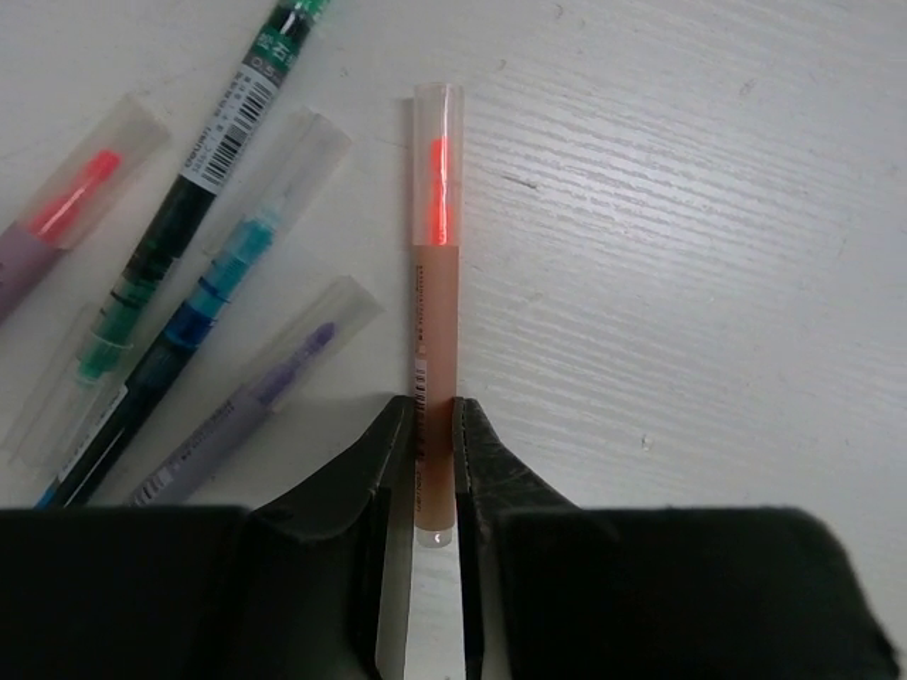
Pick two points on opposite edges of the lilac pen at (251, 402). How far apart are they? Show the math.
Actual size ≈ 1.1 cm
Edge pixels: (237, 388), (267, 418)
Size in pixels = sqrt((267 - 237)^2 + (418 - 388)^2) = 42 px
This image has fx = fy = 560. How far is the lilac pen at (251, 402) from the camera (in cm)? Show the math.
Distance from the camera = focal length * actual size / size in pixels = 560 * 1.1 / 42 = 14.7 cm
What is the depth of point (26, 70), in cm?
12.9
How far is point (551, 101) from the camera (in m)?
0.143
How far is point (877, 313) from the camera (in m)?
0.163
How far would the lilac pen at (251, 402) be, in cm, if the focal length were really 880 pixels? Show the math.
Distance from the camera = focal length * actual size / size in pixels = 880 * 1.1 / 42 = 23.0 cm
